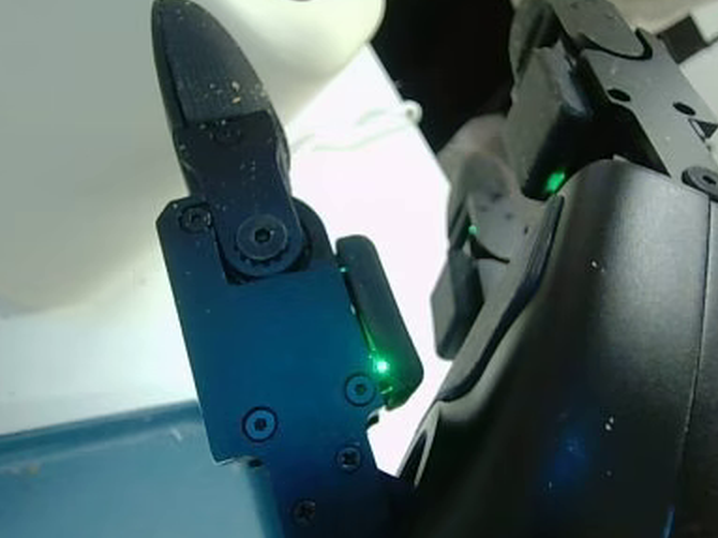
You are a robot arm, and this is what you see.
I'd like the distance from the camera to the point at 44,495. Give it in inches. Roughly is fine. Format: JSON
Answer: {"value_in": 8}
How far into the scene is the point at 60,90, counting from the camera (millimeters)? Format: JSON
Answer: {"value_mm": 157}
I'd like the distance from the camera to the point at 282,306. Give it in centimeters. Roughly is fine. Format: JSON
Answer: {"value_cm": 7}
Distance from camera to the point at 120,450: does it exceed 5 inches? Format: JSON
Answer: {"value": true}
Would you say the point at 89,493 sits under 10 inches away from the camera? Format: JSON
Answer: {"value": true}
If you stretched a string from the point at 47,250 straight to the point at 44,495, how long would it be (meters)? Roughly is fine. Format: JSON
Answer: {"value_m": 0.08}
